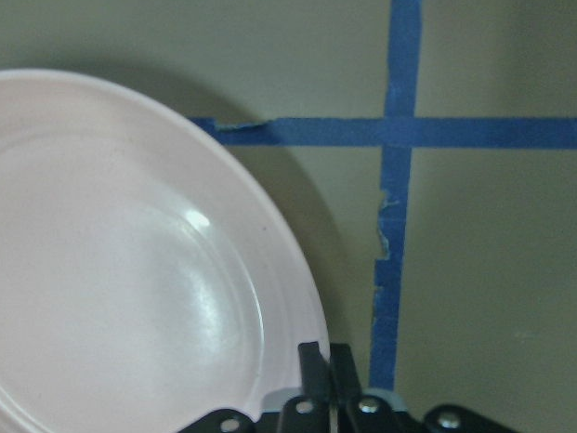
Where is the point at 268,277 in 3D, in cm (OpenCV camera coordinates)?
(-0.7, 2.3, 16.3)

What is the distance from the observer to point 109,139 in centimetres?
15.4

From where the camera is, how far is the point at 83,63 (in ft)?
0.51

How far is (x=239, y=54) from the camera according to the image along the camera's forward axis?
146mm

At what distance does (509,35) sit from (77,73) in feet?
0.48

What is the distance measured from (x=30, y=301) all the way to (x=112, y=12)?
12.4 centimetres

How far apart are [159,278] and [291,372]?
2.55 inches

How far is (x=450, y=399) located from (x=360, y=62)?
13.4 cm

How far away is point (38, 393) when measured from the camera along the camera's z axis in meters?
0.20

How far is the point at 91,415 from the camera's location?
0.651 feet

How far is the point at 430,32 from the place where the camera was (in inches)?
5.27

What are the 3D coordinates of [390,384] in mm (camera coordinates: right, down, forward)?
(41, 68, 175)

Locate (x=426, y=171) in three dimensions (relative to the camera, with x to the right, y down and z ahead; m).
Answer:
(0.047, -0.015, 0.147)

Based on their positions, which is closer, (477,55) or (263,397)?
(477,55)

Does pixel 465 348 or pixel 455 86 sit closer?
pixel 455 86

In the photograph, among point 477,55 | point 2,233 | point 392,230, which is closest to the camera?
point 477,55

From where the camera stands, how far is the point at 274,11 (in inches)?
5.51

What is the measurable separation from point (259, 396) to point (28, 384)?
11.3 cm

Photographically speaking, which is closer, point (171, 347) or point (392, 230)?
point (392, 230)

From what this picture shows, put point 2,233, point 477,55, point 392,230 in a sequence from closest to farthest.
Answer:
1. point 477,55
2. point 392,230
3. point 2,233

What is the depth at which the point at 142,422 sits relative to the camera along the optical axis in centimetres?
19.4

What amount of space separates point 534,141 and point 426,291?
6.3 centimetres

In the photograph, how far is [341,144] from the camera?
0.15 m
